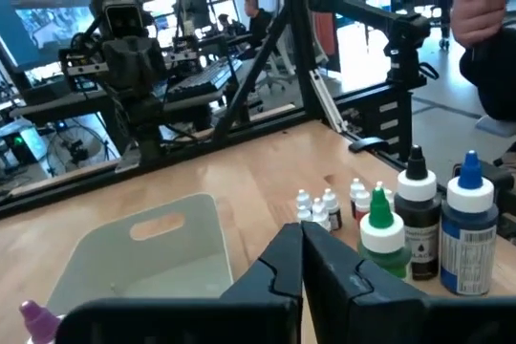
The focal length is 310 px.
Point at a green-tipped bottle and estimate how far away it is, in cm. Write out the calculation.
Location: (382, 247)
Edges: (360, 228), (403, 233)
Size in pixels = sqrt((403 - 360)^2 + (233 - 228)^2) = 43 px
Physical size: about 2.6 cm
Distance = focal length * physical size / size in pixels = 310 * 2.6 / 43 = 18.7 cm
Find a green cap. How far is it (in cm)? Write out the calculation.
Location: (379, 215)
Edges: (381, 187), (381, 227)
Size in pixels = 227 - 187 = 40 px
Physical size: about 2.6 cm
Distance = focal length * physical size / size in pixels = 310 * 2.6 / 40 = 20.1 cm
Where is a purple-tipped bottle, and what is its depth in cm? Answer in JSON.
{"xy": [42, 323], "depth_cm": 16.5}
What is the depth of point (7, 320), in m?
0.346
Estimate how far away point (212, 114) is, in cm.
94.8
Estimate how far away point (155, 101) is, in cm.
61.4
